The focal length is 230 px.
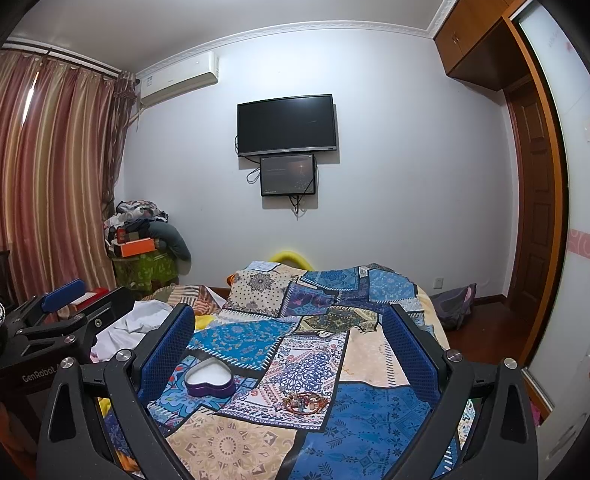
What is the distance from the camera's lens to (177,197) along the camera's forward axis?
5.958 feet

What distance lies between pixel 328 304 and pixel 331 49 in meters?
1.899

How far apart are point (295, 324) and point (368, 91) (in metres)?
1.695

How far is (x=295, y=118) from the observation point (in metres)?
1.509

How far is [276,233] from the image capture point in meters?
1.748

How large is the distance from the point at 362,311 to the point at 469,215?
4.888ft

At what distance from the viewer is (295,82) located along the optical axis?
1516 millimetres

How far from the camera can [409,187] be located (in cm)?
153.4

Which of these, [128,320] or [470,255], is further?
[470,255]

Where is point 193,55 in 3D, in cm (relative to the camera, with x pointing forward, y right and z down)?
(149.8, -92.3, -173.5)

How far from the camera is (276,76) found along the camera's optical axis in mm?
1525

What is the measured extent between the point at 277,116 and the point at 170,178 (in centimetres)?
107.9

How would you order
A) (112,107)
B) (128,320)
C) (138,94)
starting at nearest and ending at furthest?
1. (128,320)
2. (112,107)
3. (138,94)

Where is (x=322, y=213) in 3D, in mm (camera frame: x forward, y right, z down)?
(1670, 201, -189)

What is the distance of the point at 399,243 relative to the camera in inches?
63.76

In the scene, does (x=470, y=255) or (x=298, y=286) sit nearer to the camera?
(x=298, y=286)

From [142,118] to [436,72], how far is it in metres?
2.808

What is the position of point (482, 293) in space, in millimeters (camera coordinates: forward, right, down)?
(1563, 1728, 474)

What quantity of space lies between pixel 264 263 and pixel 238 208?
2.735 ft

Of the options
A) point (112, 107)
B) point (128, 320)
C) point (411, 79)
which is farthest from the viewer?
point (112, 107)

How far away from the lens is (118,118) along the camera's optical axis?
157.5cm

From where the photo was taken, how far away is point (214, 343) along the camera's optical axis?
1.649 feet

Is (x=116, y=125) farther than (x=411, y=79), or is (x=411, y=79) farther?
(x=116, y=125)
